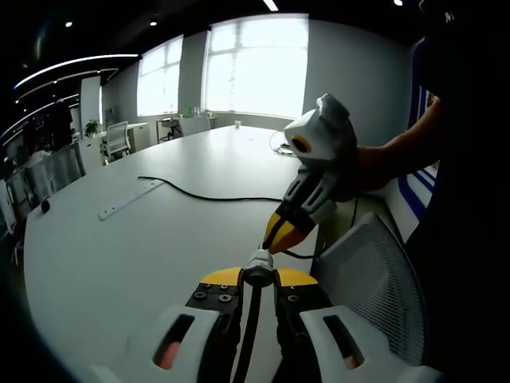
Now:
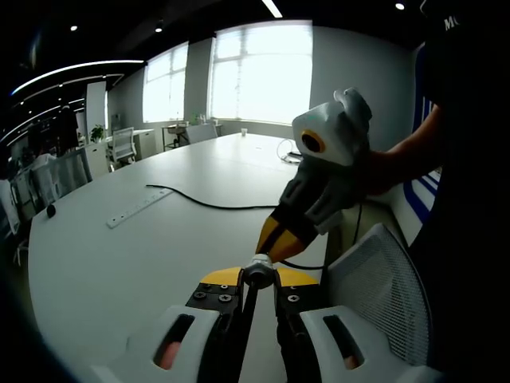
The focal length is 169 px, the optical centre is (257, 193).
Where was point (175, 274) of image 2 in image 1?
[167, 265]
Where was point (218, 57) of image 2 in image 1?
[213, 50]
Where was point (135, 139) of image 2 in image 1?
[129, 133]
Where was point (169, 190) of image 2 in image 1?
[161, 181]
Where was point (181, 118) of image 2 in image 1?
[175, 111]
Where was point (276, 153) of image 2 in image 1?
[268, 145]
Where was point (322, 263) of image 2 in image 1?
[313, 252]
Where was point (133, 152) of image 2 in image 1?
[127, 146]
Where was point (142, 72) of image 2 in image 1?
[136, 66]
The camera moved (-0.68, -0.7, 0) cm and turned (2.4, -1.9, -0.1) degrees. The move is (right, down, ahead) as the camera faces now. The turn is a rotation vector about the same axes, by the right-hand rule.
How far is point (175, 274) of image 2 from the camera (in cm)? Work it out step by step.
Same point in image 1: (167, 265)
Lens distortion: too large to triangulate
Depth by eye ≈ 29.4 cm
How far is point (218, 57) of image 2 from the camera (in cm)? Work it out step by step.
Same point in image 1: (213, 50)
Lens distortion: too large to triangulate
Depth by eye ≈ 235.9 cm
